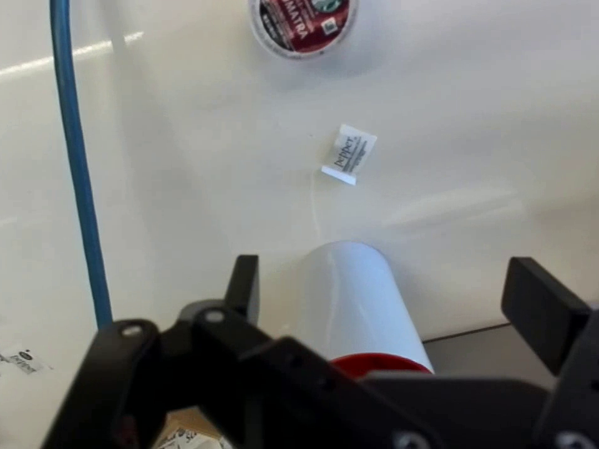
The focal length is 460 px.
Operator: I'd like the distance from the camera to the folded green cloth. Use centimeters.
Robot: not in view
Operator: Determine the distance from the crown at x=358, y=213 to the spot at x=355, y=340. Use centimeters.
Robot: not in view
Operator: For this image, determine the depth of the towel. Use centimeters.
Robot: no towel in this image
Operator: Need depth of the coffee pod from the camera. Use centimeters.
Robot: 20.9cm
